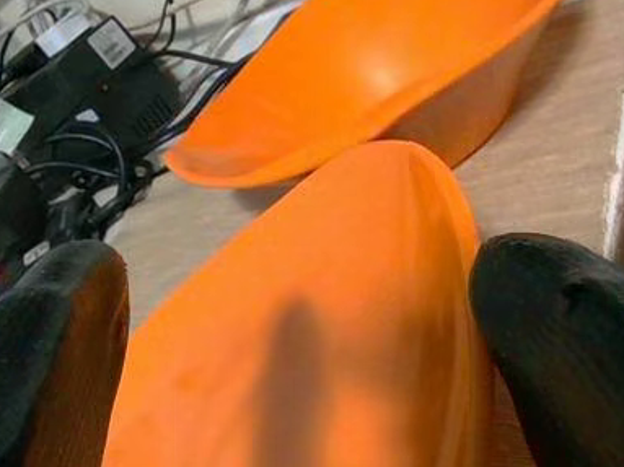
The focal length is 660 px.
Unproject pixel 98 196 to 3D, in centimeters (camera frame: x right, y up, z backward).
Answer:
(-17.1, 3.0, -50.8)

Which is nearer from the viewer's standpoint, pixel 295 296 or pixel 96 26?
pixel 295 296

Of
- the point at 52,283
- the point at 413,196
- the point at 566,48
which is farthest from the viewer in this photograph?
the point at 566,48

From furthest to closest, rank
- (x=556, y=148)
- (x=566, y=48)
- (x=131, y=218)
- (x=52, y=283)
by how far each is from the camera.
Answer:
(x=131, y=218) → (x=566, y=48) → (x=556, y=148) → (x=52, y=283)

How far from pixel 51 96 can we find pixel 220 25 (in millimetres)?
165

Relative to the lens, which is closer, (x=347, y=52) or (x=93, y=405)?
(x=93, y=405)

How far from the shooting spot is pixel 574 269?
0.081 metres

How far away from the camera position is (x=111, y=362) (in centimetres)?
9.1

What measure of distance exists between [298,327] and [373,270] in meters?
0.029

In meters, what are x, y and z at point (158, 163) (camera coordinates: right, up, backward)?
(-0.120, 0.055, -0.499)

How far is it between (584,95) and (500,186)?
0.053 metres

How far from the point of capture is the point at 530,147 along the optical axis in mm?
253

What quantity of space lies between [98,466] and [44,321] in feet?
0.090

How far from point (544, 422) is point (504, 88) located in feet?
0.592

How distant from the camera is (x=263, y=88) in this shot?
350 mm

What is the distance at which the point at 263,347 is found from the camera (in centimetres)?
19.0

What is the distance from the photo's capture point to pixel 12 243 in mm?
454

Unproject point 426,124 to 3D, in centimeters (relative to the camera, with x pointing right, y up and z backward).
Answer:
(3.7, 3.7, -22.1)

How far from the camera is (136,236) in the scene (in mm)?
432

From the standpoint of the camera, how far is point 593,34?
0.288 meters

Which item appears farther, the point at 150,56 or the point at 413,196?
the point at 150,56

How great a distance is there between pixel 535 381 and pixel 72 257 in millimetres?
63

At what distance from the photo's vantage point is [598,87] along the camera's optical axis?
259 millimetres
